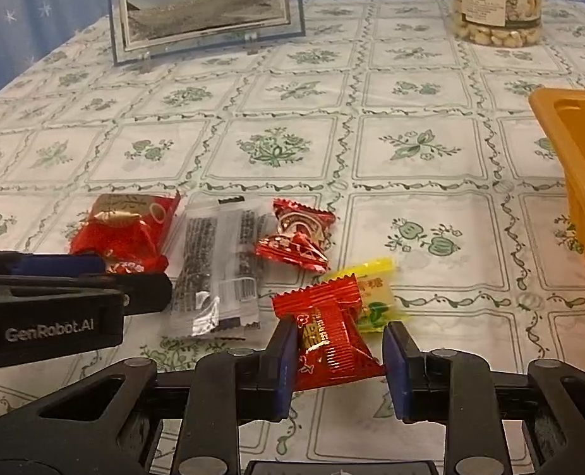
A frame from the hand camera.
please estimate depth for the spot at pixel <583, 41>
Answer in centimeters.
42.1
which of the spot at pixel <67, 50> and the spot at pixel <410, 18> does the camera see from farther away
spot at pixel <67, 50>
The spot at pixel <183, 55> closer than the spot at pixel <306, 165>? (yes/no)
No.
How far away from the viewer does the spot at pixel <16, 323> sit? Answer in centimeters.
12.0
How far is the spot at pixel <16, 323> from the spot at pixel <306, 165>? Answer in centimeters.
22.1
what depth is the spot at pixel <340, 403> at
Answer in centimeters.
18.0
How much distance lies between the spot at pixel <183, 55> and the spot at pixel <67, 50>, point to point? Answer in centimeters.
25.8
